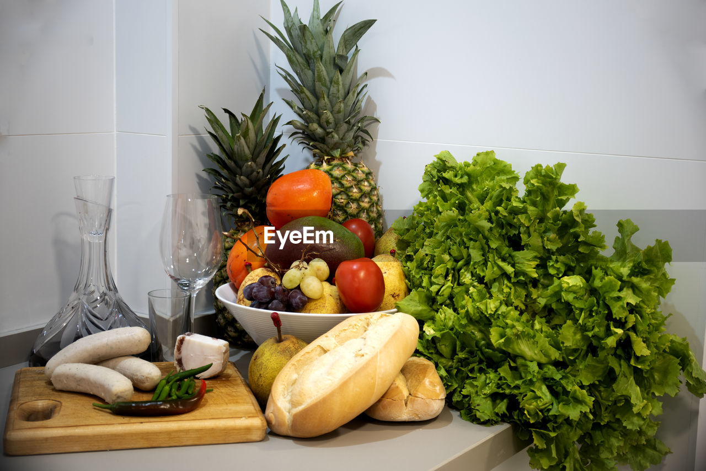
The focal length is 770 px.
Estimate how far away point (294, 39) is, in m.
1.140
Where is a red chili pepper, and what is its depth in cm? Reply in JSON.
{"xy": [156, 405], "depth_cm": 77.9}
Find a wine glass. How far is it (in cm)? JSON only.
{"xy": [191, 243], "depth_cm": 94.3}
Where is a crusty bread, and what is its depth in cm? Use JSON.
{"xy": [340, 374], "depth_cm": 76.6}
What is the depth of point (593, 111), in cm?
93.4
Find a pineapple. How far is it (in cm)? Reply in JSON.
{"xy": [242, 186], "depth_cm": 111.8}
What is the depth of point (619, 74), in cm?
91.3
